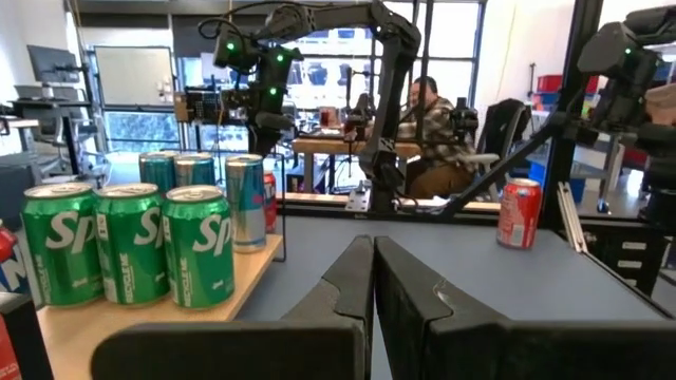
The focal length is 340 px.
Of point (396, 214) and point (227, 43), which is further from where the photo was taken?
point (396, 214)

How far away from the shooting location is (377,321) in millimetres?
410

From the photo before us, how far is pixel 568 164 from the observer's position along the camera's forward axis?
758 millimetres

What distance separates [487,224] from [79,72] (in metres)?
4.19

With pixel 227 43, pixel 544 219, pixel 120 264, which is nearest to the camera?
pixel 120 264

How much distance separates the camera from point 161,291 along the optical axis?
367 mm

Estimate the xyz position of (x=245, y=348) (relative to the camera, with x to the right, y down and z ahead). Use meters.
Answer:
(-0.010, 0.016, 0.036)

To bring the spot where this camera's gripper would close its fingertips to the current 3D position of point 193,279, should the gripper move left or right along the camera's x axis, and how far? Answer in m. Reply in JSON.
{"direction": "left", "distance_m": 0.158}

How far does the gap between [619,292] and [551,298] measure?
0.12 meters

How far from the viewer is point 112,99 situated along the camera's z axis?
407.1cm

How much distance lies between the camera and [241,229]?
19.09 inches

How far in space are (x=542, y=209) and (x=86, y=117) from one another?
429.0cm

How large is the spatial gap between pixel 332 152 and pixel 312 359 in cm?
219.2

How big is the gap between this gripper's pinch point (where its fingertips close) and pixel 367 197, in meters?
0.77

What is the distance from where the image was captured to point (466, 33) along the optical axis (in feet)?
12.61

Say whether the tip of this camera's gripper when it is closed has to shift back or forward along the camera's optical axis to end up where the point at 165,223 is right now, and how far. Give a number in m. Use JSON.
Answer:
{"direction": "forward", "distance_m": 0.222}

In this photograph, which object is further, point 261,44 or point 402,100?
point 402,100

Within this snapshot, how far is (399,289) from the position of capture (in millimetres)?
73

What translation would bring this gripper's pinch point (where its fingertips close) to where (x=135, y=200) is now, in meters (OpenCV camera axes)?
(-0.211, -0.013, 0.223)

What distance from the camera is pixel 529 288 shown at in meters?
0.52

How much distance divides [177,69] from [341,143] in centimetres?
297.7

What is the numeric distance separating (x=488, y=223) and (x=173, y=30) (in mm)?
4444

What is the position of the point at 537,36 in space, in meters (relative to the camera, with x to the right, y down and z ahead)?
(2.130, -1.714, 3.681)

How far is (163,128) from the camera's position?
4.17 m

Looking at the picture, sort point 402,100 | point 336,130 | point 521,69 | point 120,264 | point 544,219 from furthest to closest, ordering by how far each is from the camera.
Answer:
point 521,69
point 336,130
point 402,100
point 544,219
point 120,264

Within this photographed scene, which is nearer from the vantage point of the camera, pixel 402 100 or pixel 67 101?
pixel 402 100

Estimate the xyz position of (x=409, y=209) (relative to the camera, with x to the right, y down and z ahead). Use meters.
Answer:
(0.164, 0.038, 0.827)
